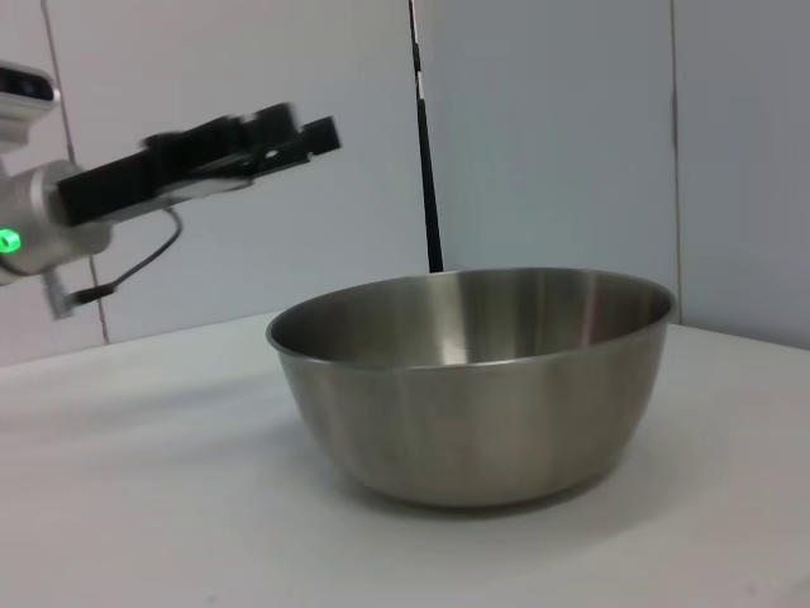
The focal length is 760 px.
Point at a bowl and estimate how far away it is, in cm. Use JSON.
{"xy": [471, 393], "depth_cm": 33.3}
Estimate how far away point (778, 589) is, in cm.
30.6
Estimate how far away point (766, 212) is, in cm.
59.9
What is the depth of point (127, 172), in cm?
44.8
